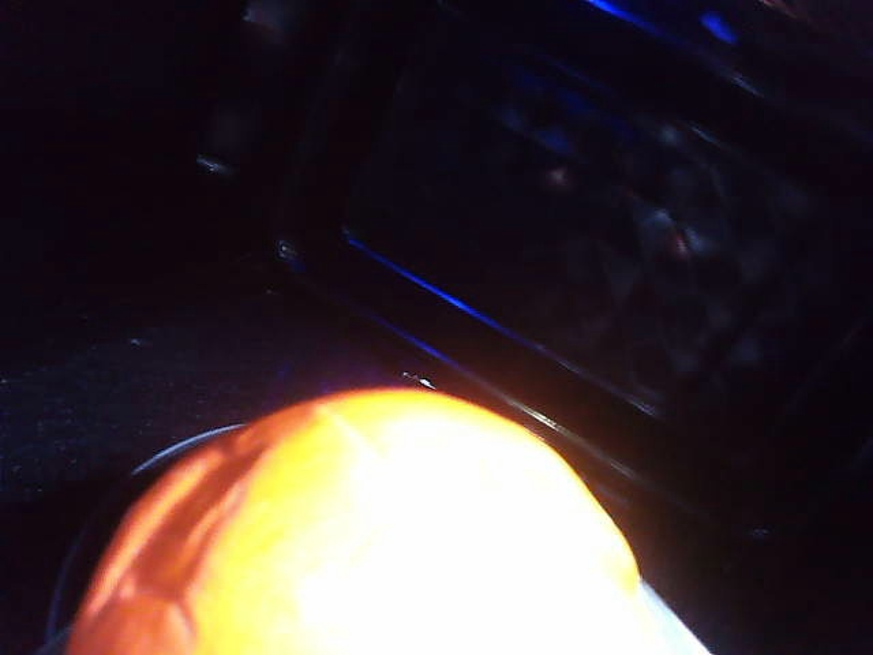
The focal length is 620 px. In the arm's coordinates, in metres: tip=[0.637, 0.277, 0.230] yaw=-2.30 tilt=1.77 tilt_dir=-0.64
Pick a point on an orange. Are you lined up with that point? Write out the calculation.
Orange: pixel (368, 532)
Where the gripper would land if it went straight down: (386, 566)
Offset right in the image ≈ -0.009 m
Offset up in the image ≈ -0.019 m (measured parallel to the ground, though from here the point appears above the landing spot)
Image right, in the arm's axes = (cos(yaw), sin(yaw)) = (cos(-2.30), sin(-2.30)) = (-0.666, -0.746)
Image up, in the arm's axes = (-sin(yaw), cos(yaw)) = (0.746, -0.666)
Move = offset right × image right + offset up × image up = -0.009 × (-0.666, -0.746) + (-0.019) × (0.746, -0.666) = (-0.008, 0.019) m
Goal = tip + move = (0.637, 0.277) + (-0.008, 0.019) = (0.629, 0.296) m
Distance to move = √((-0.008)² + 0.019²) = 0.021 m
Lined up (within 0.02 m)? 0.021 ≥ 0.02, so no
